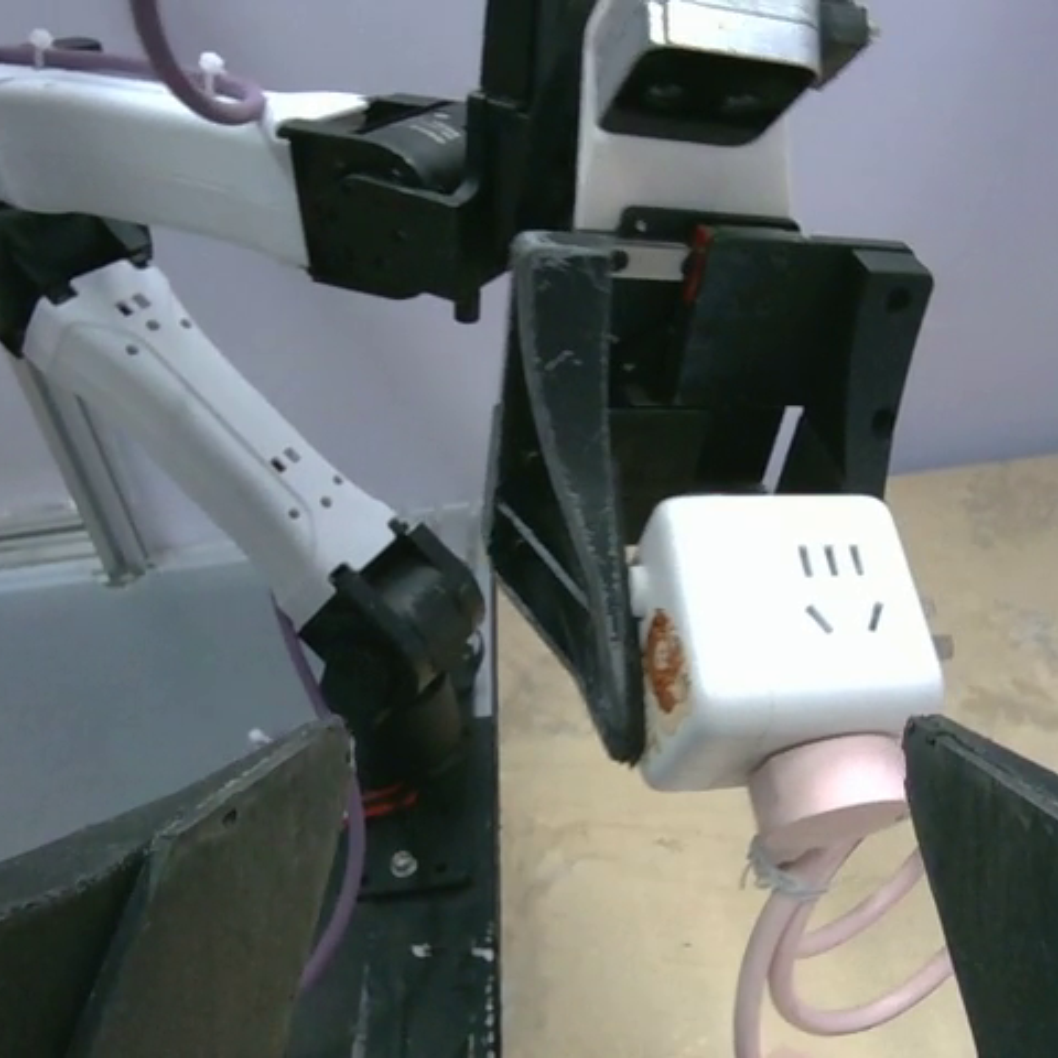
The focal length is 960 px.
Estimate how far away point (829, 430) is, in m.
0.260
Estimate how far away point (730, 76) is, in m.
0.213
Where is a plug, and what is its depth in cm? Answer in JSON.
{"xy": [787, 638], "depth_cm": 20.5}
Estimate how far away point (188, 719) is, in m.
0.627
